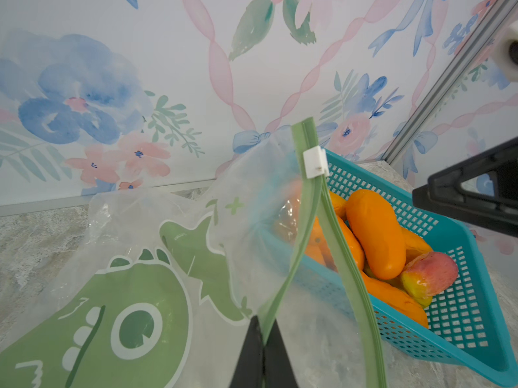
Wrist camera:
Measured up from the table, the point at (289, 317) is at 0.0 centimeters.
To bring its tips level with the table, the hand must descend 22.1 centimeters.
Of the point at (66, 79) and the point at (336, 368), the point at (336, 368) is lower.
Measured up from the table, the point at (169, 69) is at 19.0 centimeters.
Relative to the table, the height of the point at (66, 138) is 9.2 centimeters.
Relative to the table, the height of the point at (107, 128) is 10.5 centimeters.
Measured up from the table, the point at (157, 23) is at 24.0 centimeters.
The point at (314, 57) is 23.5 centimeters above the table.
